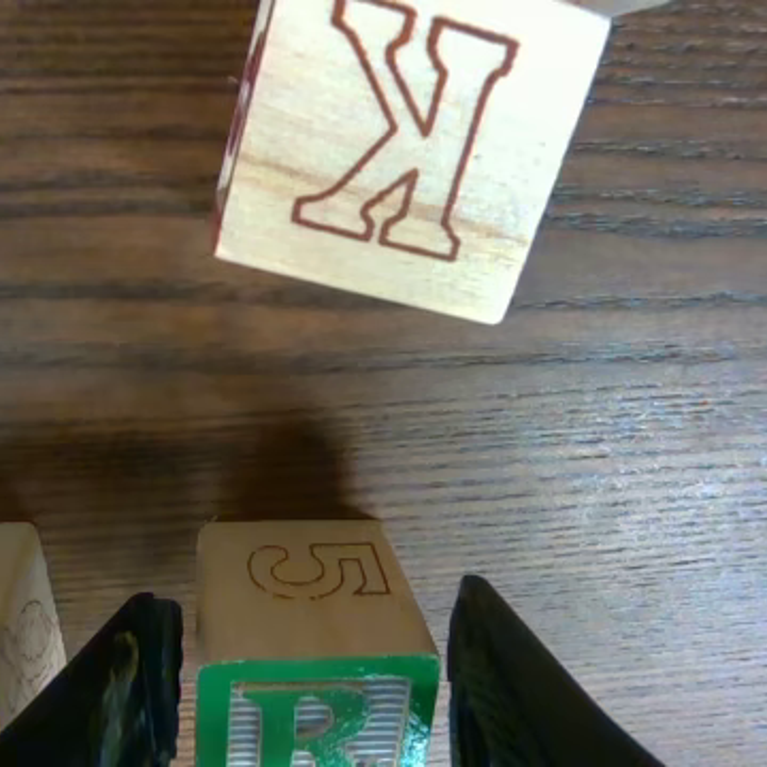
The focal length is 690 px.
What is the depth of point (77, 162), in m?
0.09
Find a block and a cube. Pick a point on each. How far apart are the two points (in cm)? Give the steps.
Block: at (320, 674), depth ≈ 8.0 cm
Cube: at (410, 103), depth ≈ 6.2 cm
Offset across the image ≈ 5.9 cm
Depth offset = 8.0 - 6.2 = 1.8 cm
Total distance = √(offset across the image² + depth offset²) = √(5.9² + 1.8²) = 6.2 cm
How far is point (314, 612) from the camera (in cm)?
8.7
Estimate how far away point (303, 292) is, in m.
0.10
